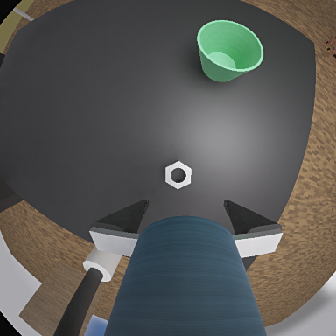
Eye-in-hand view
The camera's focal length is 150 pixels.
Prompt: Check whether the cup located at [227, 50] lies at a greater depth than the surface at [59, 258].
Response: No

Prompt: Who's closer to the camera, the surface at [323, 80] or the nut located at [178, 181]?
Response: nut located at [178, 181]

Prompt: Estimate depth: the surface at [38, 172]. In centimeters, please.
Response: 29

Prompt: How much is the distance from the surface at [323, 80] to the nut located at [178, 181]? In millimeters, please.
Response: 1848

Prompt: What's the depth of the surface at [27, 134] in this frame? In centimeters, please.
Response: 27

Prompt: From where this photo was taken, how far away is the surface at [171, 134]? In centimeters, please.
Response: 23

